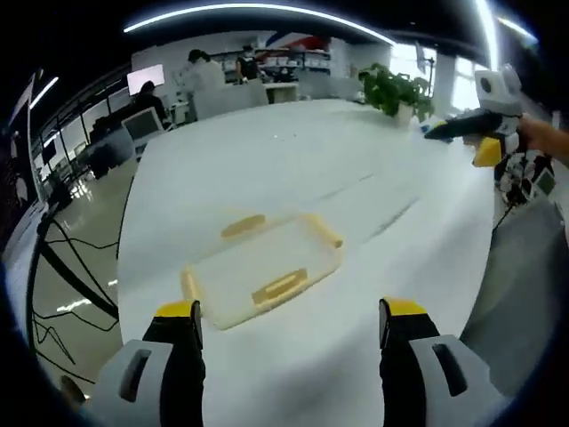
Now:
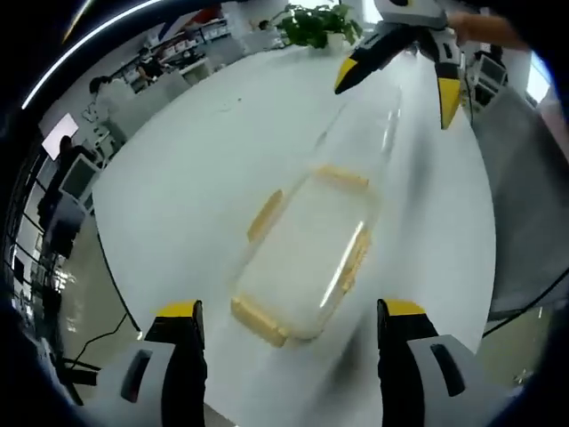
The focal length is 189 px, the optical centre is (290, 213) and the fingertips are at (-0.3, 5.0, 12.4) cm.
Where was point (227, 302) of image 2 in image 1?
[179, 269]
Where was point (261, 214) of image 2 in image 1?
[238, 225]
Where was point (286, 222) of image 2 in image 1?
[256, 241]
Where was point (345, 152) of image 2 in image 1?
[342, 211]
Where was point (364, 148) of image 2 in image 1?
[362, 215]
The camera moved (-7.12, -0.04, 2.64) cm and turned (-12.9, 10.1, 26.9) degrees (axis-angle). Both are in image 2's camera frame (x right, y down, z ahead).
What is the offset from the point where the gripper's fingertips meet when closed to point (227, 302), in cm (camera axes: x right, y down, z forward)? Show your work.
Match in image 1: (179, 269)
Lens distortion: too large to triangulate
Estimated depth ≈ 17.6 cm
Right of the camera ≈ -6.7 cm
Down from the camera ≈ 9.5 cm
From the fingertips = (right, down, depth) − fingertips = (-6.7, 9.5, 17.6) − (-0.3, 5.0, 12.4) = (-6.4, 4.5, 5.2) cm
Between the fingers? no
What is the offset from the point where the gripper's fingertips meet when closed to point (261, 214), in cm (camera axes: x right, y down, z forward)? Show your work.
Match in image 1: (238, 225)
Lens distortion: small
Without the rotation = (238, 225) rotated by (12.9, -10.1, -26.9) degrees = (203, 215)
Shift in x = 203 − 261 = -58 px
Pixels from centre = 203 − 290 = -87 px
Depth = (focal length × move right − pixels from centre × move ahead) ÷ shift = (189 × (-7.12) − (-87) × 2.64) ÷ (-58) = (-1345.68 − (-229.68)) ÷ (-58) = -1116 ÷ (-58) = 19.2 cm
Right of the camera = (x − centre x) × depth ÷ focal length = (261 − 290) × 19.2 ÷ 189 = -2.9 cm
Down from the camera = (y − centre y) × depth ÷ focal length = (214 − 213) × 19.2 ÷ 189 = 0.1 cm
From the fingertips = (right, down, depth) − fingertips = (-2.9, 0.1, 19.2) − (-0.3, 5.0, 12.4) = (-2.6, -4.9, 6.8) cm
Between the fingers? no
